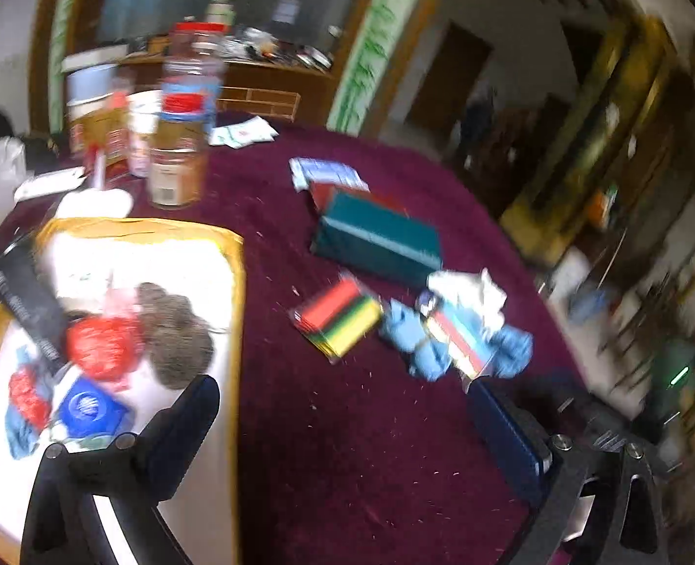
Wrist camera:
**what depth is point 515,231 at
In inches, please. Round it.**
81

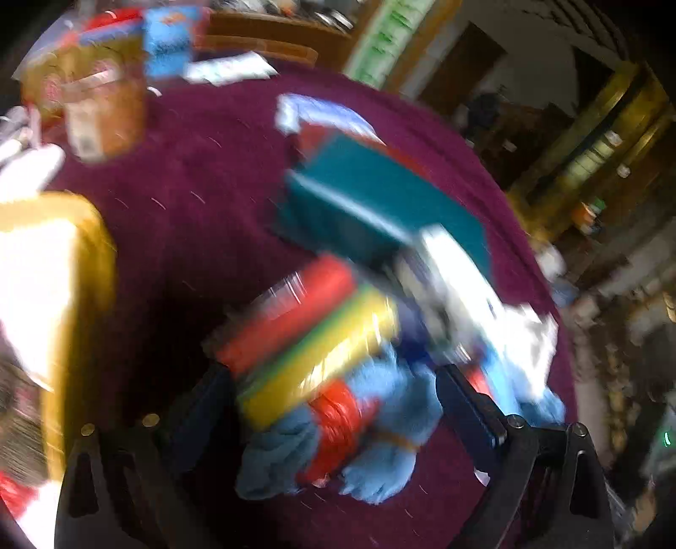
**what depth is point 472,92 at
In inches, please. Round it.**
115

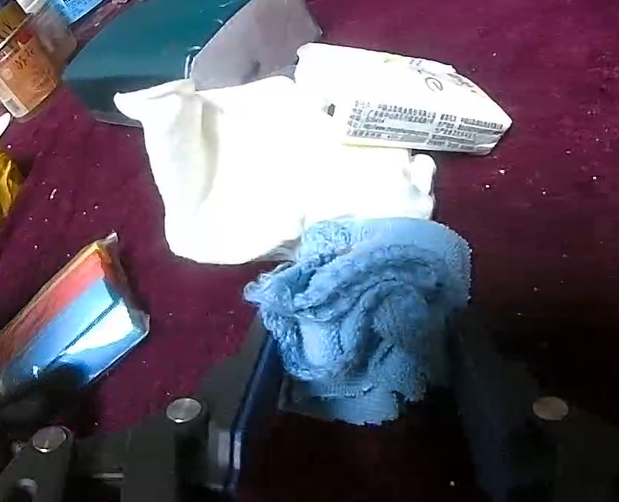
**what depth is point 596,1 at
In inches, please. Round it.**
7

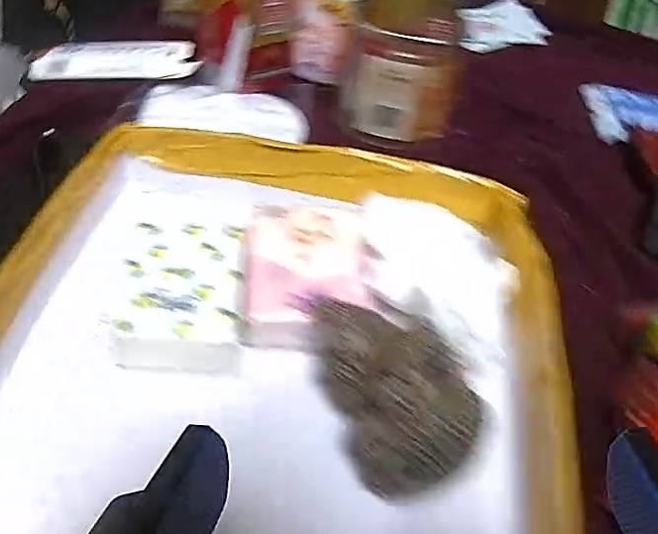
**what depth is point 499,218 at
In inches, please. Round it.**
12

